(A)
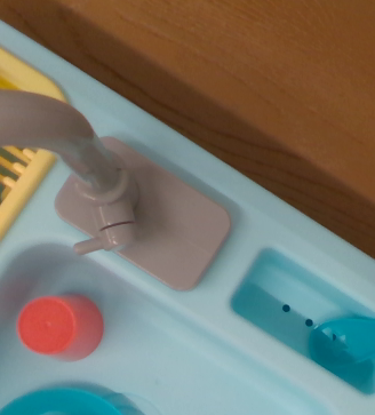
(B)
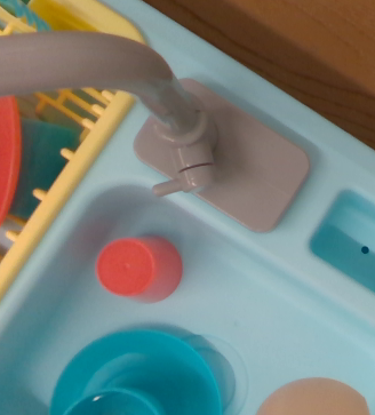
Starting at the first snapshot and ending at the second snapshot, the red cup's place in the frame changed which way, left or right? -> Right
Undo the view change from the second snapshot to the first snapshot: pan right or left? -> Left
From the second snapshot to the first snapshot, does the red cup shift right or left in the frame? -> Left
